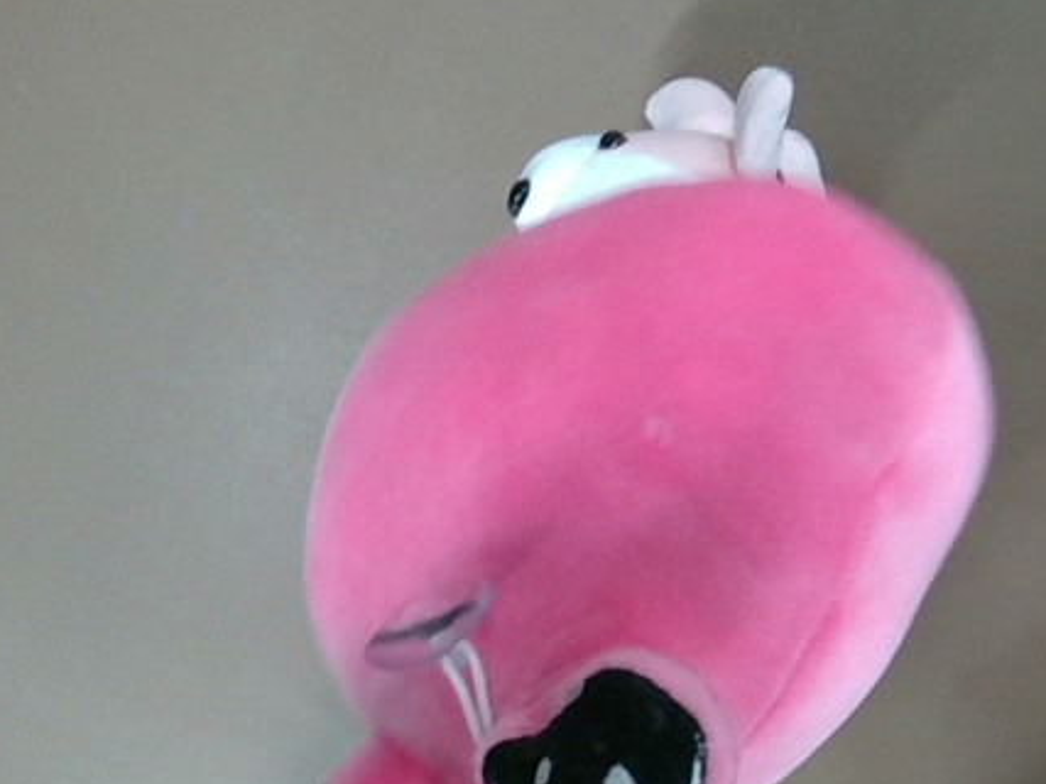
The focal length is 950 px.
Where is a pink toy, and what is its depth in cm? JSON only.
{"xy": [652, 466], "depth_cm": 15.2}
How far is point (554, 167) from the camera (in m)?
0.364
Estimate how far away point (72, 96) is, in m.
0.500
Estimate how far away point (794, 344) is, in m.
0.156
